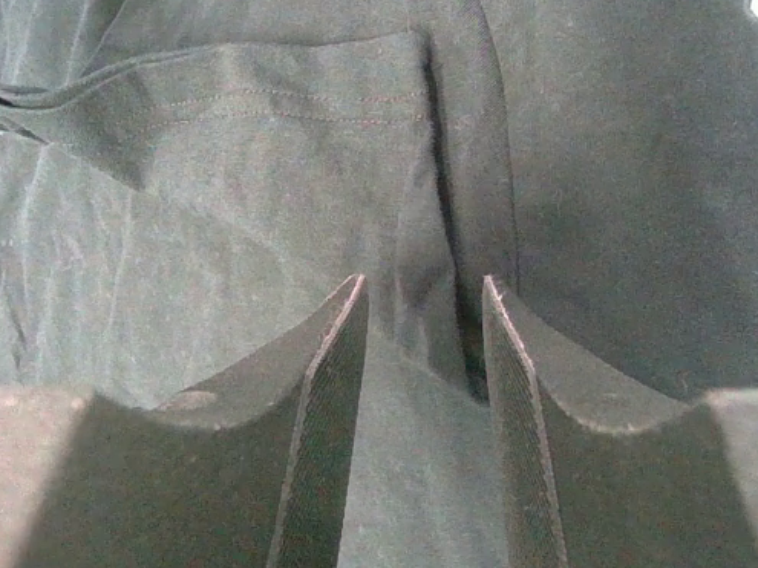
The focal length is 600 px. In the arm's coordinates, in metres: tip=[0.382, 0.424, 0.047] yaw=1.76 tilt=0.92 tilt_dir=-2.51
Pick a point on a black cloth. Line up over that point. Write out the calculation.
Black cloth: pixel (426, 65)
Where the gripper would land: (458, 276)
Error right in the picture: about -0.009 m
Error up in the picture: about 0.058 m
Picture right, in the arm's axes = (cos(yaw), sin(yaw)) = (cos(1.76), sin(1.76)) = (-0.188, 0.982)
Picture up, in the arm's axes = (-sin(yaw), cos(yaw)) = (-0.982, -0.188)
Move = error right * picture right + error up * picture up = -0.009 * (-0.188, 0.982) + 0.058 * (-0.982, -0.188) = (-0.055, -0.020) m
Target = tip + move = (0.382, 0.424) + (-0.055, -0.020) = (0.327, 0.404) m
Length of the move = sqrt((-0.055)^2 + (-0.020)^2) = 0.059 m
Lined up to begin with (within 0.02 m)? 0.059 >= 0.02, so no
